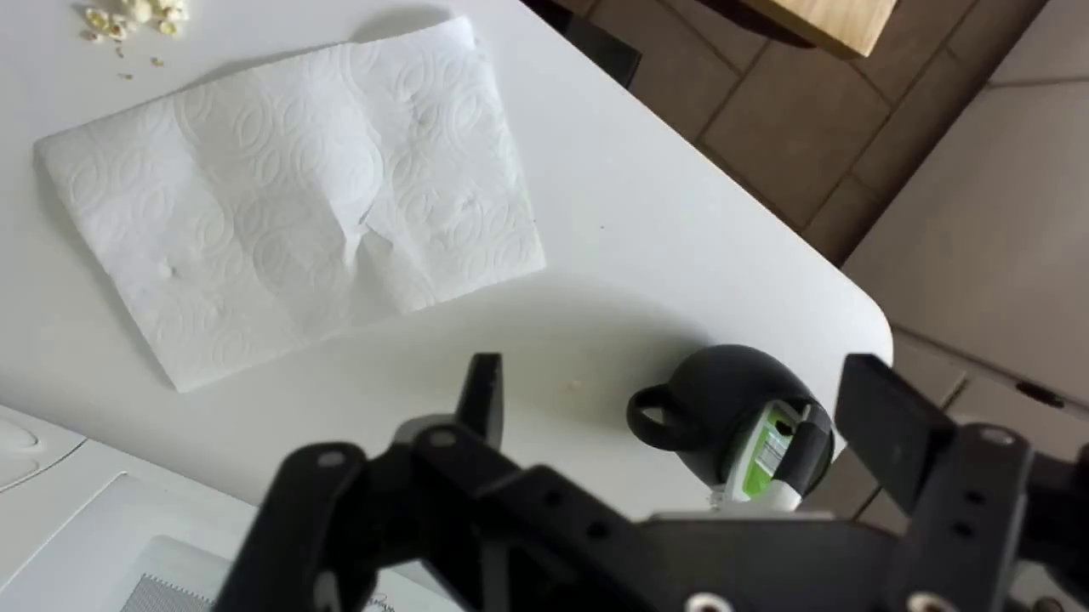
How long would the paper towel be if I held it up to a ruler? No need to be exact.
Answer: 275 millimeters
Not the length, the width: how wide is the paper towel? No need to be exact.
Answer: 178 millimeters
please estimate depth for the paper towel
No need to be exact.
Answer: 409 millimeters
